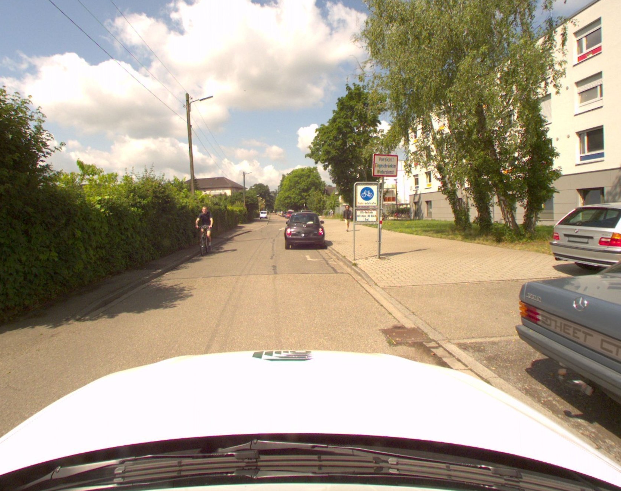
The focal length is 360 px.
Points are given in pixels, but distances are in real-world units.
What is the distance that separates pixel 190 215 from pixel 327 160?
2370 cm

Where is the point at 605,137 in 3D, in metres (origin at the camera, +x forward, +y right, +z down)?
(19.93, 15.19, -5.62)

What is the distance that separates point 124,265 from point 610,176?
2331cm

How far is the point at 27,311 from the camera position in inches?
213

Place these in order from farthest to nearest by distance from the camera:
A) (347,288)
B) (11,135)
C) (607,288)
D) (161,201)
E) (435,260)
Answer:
(161,201) > (435,260) > (347,288) > (11,135) > (607,288)

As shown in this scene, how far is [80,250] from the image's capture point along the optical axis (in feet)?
23.0

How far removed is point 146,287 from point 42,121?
12.3ft

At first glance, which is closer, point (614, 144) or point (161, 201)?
point (161, 201)

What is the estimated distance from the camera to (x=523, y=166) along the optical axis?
12.2 meters

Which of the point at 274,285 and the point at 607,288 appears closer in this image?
the point at 607,288

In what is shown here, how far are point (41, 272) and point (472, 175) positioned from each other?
1237 centimetres

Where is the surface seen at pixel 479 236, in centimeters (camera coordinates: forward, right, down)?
(1437, 632, -39)

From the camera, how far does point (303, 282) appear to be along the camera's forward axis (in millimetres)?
7629

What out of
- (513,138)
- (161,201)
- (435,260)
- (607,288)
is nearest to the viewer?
(607,288)

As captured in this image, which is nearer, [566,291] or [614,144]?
[566,291]

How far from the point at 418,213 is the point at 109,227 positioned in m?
40.7

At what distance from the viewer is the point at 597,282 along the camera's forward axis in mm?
2868

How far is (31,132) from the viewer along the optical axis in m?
5.02

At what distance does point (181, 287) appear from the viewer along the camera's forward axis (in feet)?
24.0

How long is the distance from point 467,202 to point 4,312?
57.9 feet

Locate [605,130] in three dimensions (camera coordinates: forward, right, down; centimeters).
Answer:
(1987, 1520, -601)

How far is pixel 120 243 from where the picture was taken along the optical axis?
9.19 metres

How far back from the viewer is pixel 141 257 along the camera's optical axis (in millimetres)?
10431
